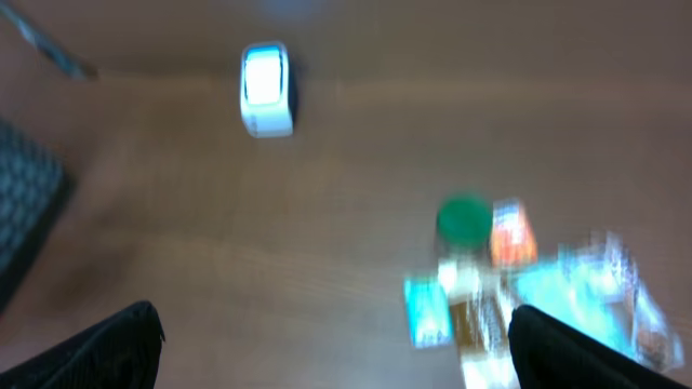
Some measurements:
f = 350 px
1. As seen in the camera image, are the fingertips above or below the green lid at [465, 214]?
below
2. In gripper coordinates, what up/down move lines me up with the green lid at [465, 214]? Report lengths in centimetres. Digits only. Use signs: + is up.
-13
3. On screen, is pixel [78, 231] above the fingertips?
yes
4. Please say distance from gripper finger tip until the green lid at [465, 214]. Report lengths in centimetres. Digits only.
36
